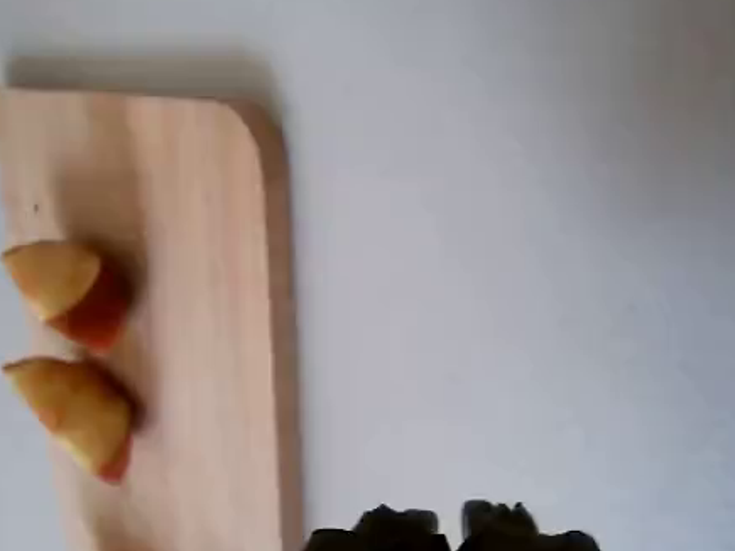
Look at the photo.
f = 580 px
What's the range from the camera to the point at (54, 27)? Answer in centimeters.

18.7 centimeters, roughly.

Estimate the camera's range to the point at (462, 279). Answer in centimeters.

It's 12.6 centimeters away.

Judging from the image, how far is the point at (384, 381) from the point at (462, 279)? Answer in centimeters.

Roughly 3.6 centimeters.

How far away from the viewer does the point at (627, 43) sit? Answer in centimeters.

Maybe 9.8 centimeters.

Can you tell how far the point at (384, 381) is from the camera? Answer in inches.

Estimated at 5.8 inches.

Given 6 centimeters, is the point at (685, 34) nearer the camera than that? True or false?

false

